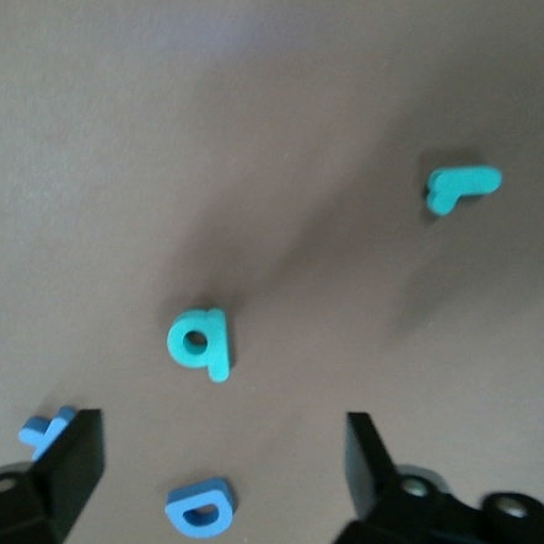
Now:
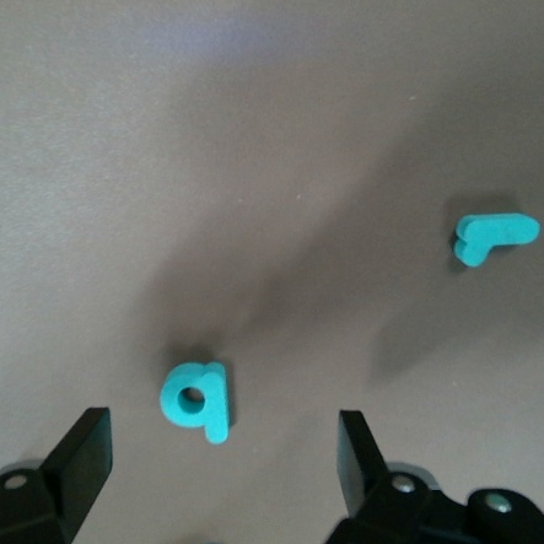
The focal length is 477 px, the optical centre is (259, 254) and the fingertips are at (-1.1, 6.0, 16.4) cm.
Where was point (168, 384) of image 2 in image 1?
[174, 329]
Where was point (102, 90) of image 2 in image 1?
[109, 63]
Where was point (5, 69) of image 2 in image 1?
[22, 46]
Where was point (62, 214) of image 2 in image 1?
[75, 177]
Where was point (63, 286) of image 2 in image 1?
[78, 243]
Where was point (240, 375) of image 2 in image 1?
[240, 320]
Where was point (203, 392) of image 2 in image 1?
[206, 335]
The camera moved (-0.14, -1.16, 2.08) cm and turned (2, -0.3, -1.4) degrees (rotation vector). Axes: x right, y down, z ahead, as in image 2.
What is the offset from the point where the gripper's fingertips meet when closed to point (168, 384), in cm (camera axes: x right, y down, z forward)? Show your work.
In image 1: (174, 329)
Lens distortion: small
Corrected for the turn = (174, 329) rotated by (-2, 0.3, 1.4) degrees = (174, 344)
Disparity in y = 344 − 384 = -40 px
Pixels from centre = 344 − 254 = 90 px
Depth = (focal length × move down − pixels from centre × move ahead) ÷ disparity = (477 × (-1.16) − 90 × 2.08) ÷ (-40) = (-553.32 − 187.2) ÷ (-40) = -740.52 ÷ (-40) = 18.5 cm
Right of the camera = (x − centre x) × depth ÷ focal length = (168 − 259) × 18.5 ÷ 477 = -3.5 cm
Down from the camera = (y − centre y) × depth ÷ focal length = (384 − 254) × 18.5 ÷ 477 = 5.0 cm
From the fingertips = (right, down, depth) − fingertips = (-3.5, 5.0, 18.5) − (-1.1, 6.0, 16.4) = (-2.4, -1.0, 2.1) cm
Would closing now pinch that exact spot? no
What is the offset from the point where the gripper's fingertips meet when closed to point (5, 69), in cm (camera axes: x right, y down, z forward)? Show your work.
In image 1: (22, 46)
Lens distortion: small
Corrected for the turn = (22, 46) rotated by (-2, 0.3, 1.4) degrees = (33, 60)
Disparity in x = 33 − 5 = 28 px
Pixels from centre = 33 − 259 = -226 px
Depth = (focal length × move right − pixels from centre × move ahead) ÷ disparity = (477 × (-0.14) − (-226) × 2.08) ÷ 28 = (-66.78 − (-470.08)) ÷ 28 = 403.3 ÷ 28 = 14.4 cm
Right of the camera ≈ -7.8 cm
Down from the camera ≈ -5.7 cm
From the fingertips = (right, down, depth) − fingertips = (-7.8, -5.7, 14.4) − (-1.1, 6.0, 16.4) = (-6.7, -11.7, -2.0) cm
Would closing now pinch that exact spot? no
